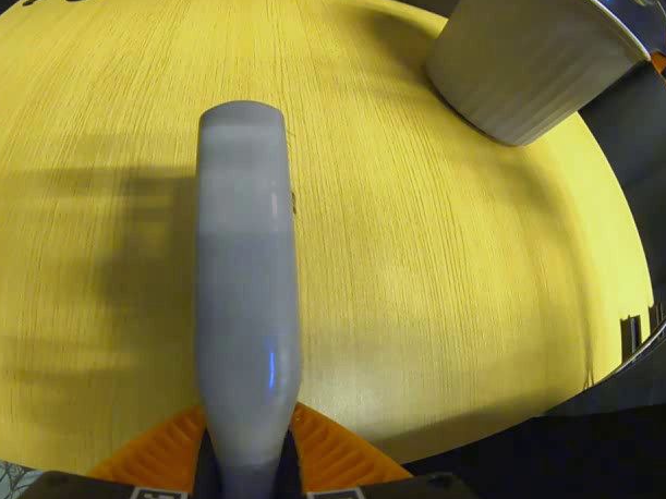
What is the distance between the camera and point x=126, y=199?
About 0.195m
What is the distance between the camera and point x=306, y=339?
About 0.204m
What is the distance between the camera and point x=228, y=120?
About 0.121m
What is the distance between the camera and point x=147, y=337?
About 0.171m
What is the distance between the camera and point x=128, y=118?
About 0.218m
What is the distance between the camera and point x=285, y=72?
About 0.289m
